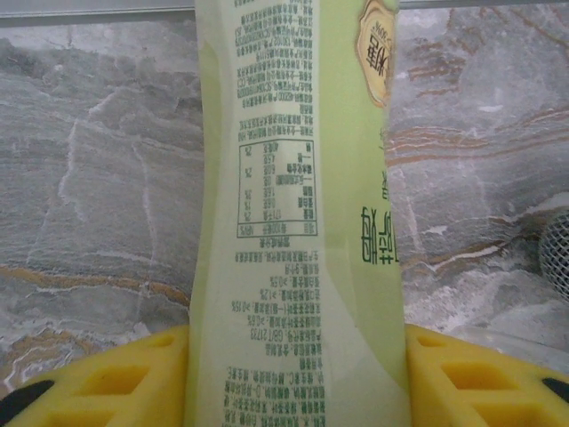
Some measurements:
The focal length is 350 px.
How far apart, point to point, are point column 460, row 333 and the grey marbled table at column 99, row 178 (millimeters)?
155 mm
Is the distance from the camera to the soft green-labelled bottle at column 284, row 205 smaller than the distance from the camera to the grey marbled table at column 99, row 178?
Yes
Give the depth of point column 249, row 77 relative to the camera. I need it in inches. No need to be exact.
3 in
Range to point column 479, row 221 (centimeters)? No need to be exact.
16 cm
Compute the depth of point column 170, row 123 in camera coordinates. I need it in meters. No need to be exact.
0.13 m
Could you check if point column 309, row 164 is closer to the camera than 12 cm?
Yes
